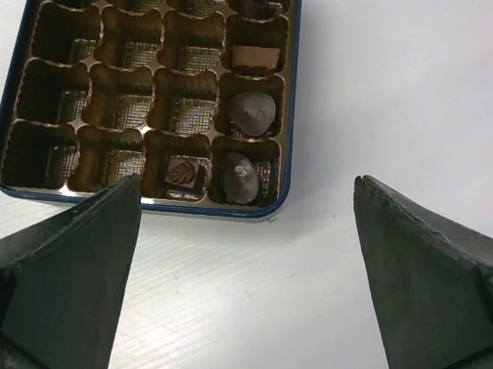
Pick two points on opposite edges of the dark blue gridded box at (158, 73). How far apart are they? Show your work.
True size: about 18.3 cm
Edges: (11, 63), (294, 84)
Apparent size = sqrt((294 - 11)^2 + (84 - 63)^2) = 284 px
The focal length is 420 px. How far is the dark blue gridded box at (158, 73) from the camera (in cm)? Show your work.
Depth = focal length * true size / apparent size = 420 * 18.3 / 284 = 27.1 cm
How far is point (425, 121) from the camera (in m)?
0.313
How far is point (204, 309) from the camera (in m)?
0.282
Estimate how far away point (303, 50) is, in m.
0.330
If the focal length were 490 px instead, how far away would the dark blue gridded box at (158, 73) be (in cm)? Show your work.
Depth = focal length * true size / apparent size = 490 * 18.3 / 284 = 31.6 cm
